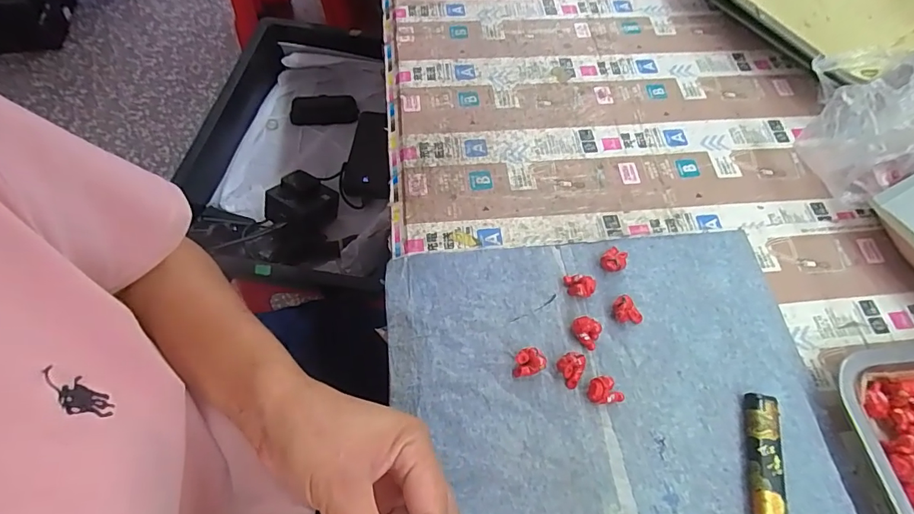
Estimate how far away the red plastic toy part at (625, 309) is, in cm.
34.4
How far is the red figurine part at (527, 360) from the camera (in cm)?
32.5
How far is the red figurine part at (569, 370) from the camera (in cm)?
32.4
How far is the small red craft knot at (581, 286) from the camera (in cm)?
35.4
